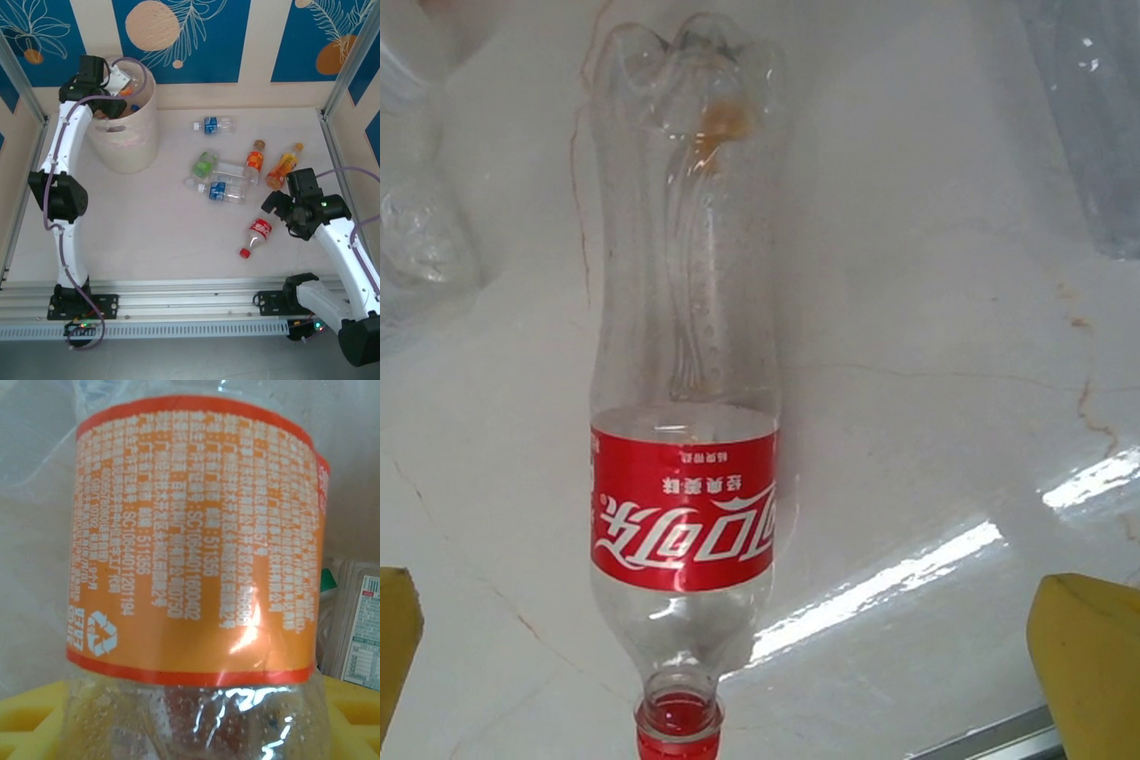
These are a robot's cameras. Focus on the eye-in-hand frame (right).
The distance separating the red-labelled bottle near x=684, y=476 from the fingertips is 0.085m.
